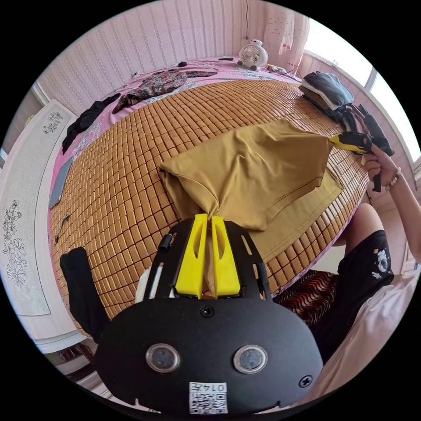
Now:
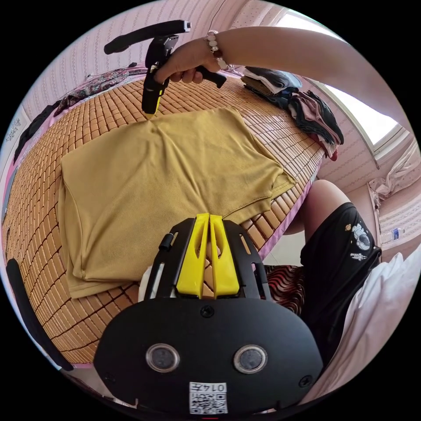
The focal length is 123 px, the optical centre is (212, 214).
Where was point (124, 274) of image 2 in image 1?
hidden
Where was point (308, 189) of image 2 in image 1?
[354, 211]
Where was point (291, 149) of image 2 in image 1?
[346, 174]
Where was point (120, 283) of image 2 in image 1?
hidden
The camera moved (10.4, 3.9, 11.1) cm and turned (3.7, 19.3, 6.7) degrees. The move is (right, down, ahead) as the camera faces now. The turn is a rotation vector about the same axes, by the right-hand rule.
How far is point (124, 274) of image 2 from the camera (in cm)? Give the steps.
In image 1: hidden, so can't triangulate
Estimated depth ≈ 13.2 cm
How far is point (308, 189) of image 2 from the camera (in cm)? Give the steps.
In image 1: (354, 211)
Lens distortion: too large to triangulate
Estimated depth ≈ 33.8 cm
